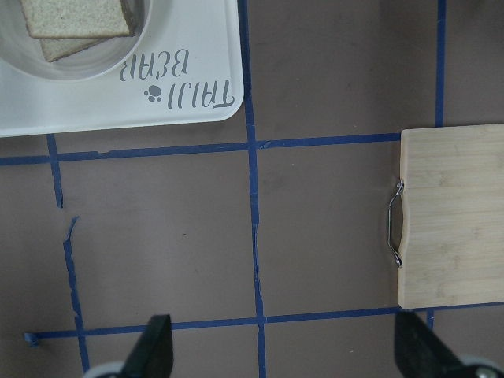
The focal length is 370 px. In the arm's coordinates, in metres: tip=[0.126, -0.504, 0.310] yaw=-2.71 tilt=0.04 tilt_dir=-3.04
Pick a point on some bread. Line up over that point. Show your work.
Bread: pixel (51, 19)
Spot straight below the gripper: (254, 203)
Error right in the picture ≈ -0.215 m
Error up in the picture ≈ 0.216 m
Picture right, in the arm's axes = (cos(yaw), sin(yaw)) = (cos(-2.71), sin(-2.71)) = (-0.908, -0.418)
Picture up, in the arm's axes = (-sin(yaw), cos(yaw)) = (0.418, -0.908)
Move = error right * picture right + error up * picture up = -0.215 * (-0.908, -0.418) + 0.216 * (0.418, -0.908) = (0.286, -0.106) m
New position = tip + move = (0.126, -0.504) + (0.286, -0.106) = (0.412, -0.610) m
Distance to move = sqrt(0.286^2 + (-0.106)^2) = 0.305 m
Lined up already (within 0.02 m)? 0.305 >= 0.02, so no
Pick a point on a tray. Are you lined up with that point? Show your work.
Tray: pixel (181, 78)
Spot straight below the gripper: (254, 203)
Error right in the picture ≈ -0.084 m
Error up in the picture ≈ 0.157 m
Picture right, in the arm's axes = (cos(yaw), sin(yaw)) = (cos(-2.71), sin(-2.71)) = (-0.908, -0.418)
Picture up, in the arm's axes = (-sin(yaw), cos(yaw)) = (0.418, -0.908)
Move = error right * picture right + error up * picture up = -0.084 * (-0.908, -0.418) + 0.157 * (0.418, -0.908) = (0.142, -0.107) m
New position = tip + move = (0.126, -0.504) + (0.142, -0.107) = (0.268, -0.611) m
Distance to move = sqrt(0.142^2 + (-0.107)^2) = 0.178 m
Lined up (within 0.02 m)? 0.178 >= 0.02, so no
